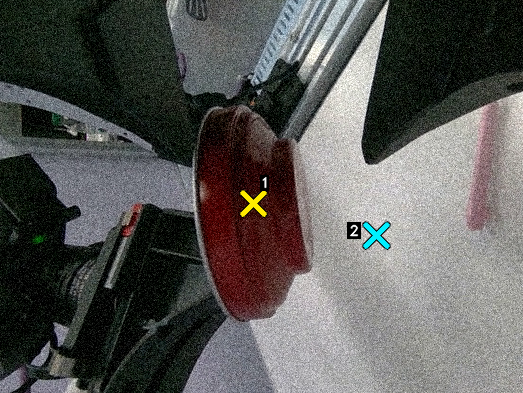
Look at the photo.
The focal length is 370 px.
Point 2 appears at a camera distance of 0.38 m.
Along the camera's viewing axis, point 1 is 0.13 m out.
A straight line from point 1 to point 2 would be 0.28 m long.
